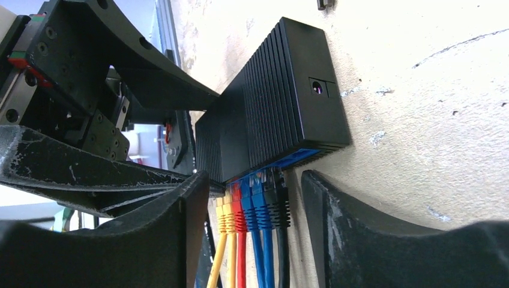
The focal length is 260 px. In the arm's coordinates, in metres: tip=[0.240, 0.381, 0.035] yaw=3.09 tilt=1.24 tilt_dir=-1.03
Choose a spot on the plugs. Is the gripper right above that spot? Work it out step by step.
Plugs: pixel (265, 207)
Spot straight below the gripper: (266, 193)
Gap right in the picture ≈ -0.004 m
Gap up in the picture ≈ -0.009 m
Picture right, in the arm's axes = (cos(yaw), sin(yaw)) = (cos(3.09), sin(3.09)) = (-0.999, 0.052)
Picture up, in the arm's axes = (-sin(yaw), cos(yaw)) = (-0.052, -0.999)
Move = gap right * picture right + gap up * picture up = -0.004 * (-0.999, 0.052) + (-0.009) * (-0.052, -0.999) = (0.004, 0.009) m
Target = tip + move = (0.240, 0.381) + (0.004, 0.009) = (0.244, 0.390) m
Distance to move = sqrt(0.004^2 + 0.009^2) = 0.010 m
Lined up (within 0.02 m)? 0.010 < 0.02, so yes
